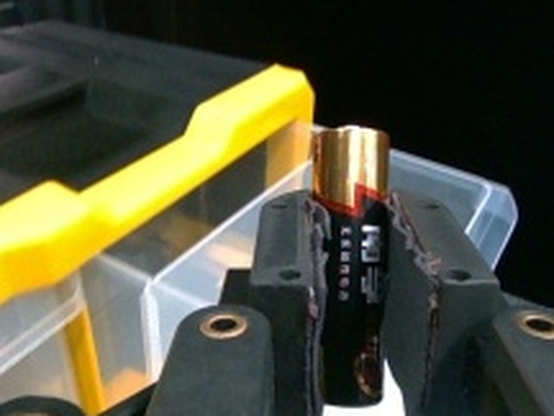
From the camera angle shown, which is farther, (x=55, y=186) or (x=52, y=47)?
(x=52, y=47)

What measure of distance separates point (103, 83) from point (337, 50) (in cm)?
106.1

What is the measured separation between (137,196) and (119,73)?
8.5 cm

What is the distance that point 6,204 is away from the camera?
0.145m

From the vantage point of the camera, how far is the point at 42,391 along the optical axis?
171 mm

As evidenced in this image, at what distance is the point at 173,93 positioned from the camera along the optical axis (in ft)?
0.701

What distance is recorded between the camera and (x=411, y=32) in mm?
1120

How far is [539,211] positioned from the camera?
120.1 cm

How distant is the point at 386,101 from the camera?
4.011 ft

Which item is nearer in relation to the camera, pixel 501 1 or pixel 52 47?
pixel 52 47

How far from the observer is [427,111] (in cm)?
118.6

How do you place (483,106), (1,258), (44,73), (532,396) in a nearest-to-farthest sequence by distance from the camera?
(532,396)
(1,258)
(44,73)
(483,106)

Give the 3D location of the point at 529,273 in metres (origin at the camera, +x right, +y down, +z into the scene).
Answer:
(0.617, 0.160, 1.330)

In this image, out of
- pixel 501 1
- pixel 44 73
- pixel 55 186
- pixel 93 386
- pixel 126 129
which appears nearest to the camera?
pixel 55 186

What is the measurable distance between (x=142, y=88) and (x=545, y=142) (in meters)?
1.066

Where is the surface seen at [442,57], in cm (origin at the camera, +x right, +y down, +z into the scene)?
(33.3, -30.1, 111.3)

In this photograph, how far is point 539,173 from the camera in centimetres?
114.2

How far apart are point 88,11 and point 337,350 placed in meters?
1.583

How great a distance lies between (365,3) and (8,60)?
1.014m

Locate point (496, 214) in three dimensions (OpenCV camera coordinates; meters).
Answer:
(0.079, 0.002, 0.198)

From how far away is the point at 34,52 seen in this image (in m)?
0.249

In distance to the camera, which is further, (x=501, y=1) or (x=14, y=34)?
(x=501, y=1)

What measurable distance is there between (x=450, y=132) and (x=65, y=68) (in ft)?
3.479
